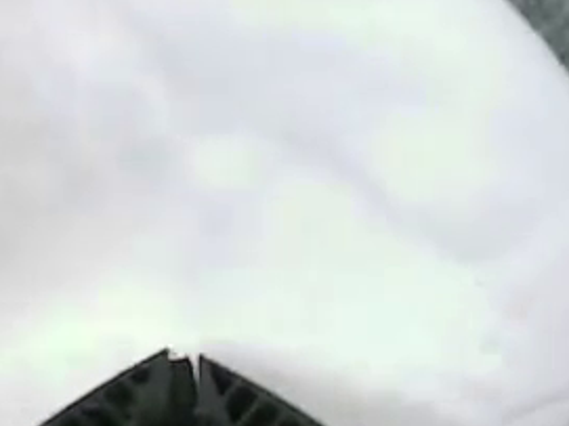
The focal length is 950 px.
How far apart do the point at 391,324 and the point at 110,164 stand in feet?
0.162

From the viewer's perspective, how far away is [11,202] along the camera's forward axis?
0.470 ft

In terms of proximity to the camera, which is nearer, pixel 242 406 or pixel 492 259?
pixel 242 406

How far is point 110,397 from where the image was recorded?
4.76 inches

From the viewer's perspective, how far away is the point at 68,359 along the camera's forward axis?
14.2cm

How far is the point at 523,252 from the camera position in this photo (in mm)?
152

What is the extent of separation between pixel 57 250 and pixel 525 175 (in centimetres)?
7.4

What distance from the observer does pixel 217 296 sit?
145 mm

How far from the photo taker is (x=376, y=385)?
14.5cm

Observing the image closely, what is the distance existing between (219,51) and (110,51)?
0.017m

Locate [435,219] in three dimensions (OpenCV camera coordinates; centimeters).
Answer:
(2.3, 0.1, 14.9)

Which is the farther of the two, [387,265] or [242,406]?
[387,265]

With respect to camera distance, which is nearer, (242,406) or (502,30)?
(242,406)

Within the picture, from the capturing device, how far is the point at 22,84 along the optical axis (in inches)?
5.71

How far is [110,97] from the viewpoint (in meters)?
0.145

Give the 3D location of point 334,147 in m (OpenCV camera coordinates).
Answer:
(0.008, -0.010, 0.148)

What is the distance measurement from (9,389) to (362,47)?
0.249 feet

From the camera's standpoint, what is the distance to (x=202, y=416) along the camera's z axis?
12.2 cm

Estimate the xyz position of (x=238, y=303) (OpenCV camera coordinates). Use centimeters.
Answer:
(-0.7, 1.4, 14.5)

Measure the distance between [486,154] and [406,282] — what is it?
0.024 m

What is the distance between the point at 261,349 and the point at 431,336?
0.026 metres
